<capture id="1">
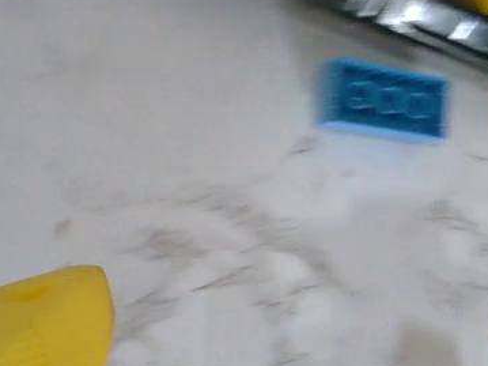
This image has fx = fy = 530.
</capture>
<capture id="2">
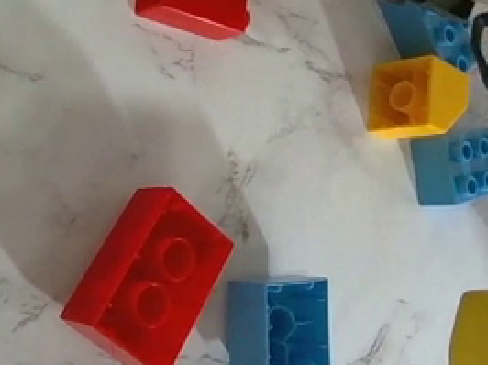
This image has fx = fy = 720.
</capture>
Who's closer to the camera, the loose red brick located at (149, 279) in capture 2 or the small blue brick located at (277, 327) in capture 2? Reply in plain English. Of the loose red brick located at (149, 279) in capture 2 and the small blue brick located at (277, 327) in capture 2, the one in front from the camera's view is the loose red brick.
